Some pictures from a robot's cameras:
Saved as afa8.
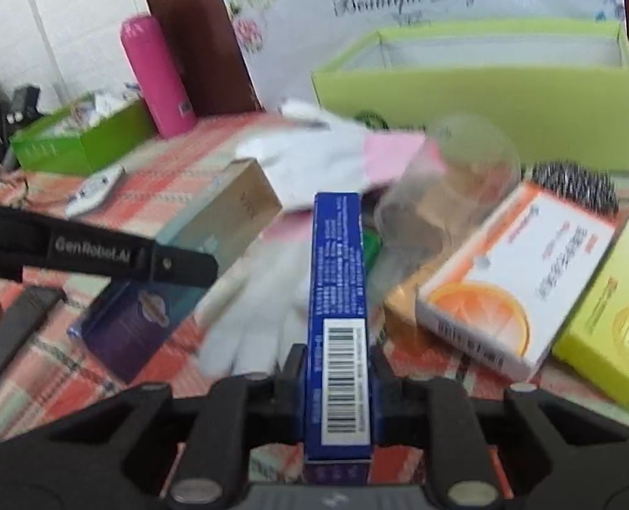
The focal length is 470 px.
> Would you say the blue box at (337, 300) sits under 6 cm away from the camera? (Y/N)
N
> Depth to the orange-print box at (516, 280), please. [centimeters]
21.6 cm
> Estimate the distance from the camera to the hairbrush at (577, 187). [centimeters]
27.5 cm
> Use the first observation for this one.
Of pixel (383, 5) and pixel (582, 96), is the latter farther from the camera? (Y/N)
N
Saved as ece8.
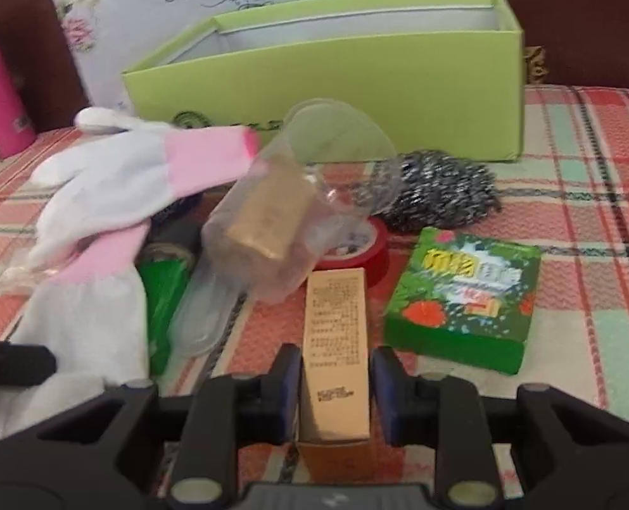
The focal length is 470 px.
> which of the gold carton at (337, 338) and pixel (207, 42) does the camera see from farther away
Pixel (207, 42)
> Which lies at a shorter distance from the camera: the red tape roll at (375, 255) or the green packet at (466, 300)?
The green packet
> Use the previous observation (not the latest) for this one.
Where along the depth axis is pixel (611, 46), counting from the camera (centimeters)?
37.0 cm
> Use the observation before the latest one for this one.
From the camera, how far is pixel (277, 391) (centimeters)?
10.1 cm
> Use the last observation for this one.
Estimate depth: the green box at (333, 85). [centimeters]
28.2 cm
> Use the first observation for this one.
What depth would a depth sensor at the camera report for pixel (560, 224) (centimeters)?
23.6 cm
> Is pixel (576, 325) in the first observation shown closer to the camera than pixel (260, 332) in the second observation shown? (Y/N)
Y
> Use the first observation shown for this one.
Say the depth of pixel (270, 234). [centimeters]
33.8 cm
